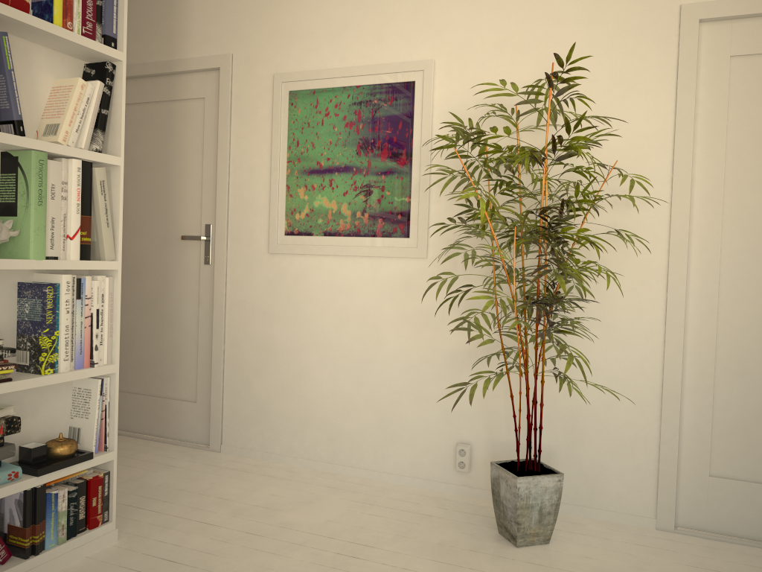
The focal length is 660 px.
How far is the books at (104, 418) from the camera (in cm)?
231.8
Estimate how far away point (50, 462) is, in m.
2.118
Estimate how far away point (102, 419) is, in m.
2.312
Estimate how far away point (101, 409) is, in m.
2.271
